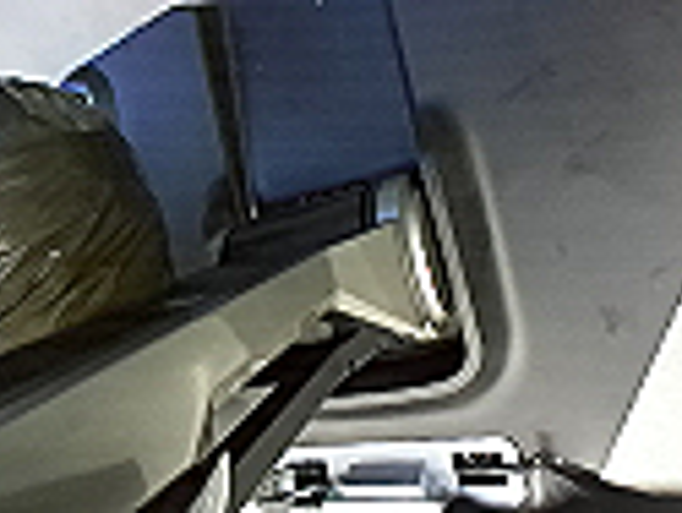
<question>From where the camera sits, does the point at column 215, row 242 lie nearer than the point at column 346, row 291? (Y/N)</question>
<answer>N</answer>
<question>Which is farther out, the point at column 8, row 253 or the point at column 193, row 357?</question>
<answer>The point at column 8, row 253 lies farther out.</answer>
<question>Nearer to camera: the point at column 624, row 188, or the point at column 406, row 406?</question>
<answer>The point at column 624, row 188 is closer to the camera.</answer>
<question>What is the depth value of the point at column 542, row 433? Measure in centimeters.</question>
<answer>Close to 39.7 centimetres.</answer>
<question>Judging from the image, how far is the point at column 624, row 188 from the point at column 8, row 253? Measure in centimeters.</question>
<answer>About 39.1 centimetres, straight-line.</answer>
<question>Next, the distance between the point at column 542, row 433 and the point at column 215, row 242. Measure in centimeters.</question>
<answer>I'd say 31.7 centimetres.</answer>
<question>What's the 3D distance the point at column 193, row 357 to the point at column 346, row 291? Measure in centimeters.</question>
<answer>Close to 13.0 centimetres.</answer>
